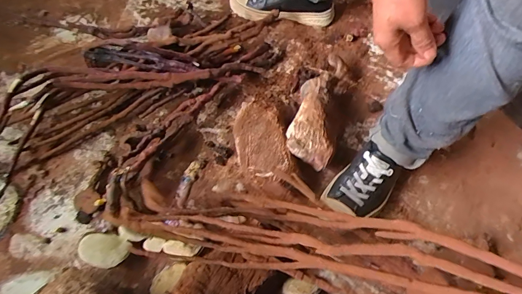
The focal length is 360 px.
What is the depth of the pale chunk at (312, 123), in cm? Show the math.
Opposite edges: (309, 79), (317, 171)
Actual span ≈ 16.4 cm
Span in pixels = √((317 - 309)² + (171 - 79)²) = 92 px
Depth = focal length · actual span / span in pixels = 360 · 16.4 / 92 = 64.2 cm
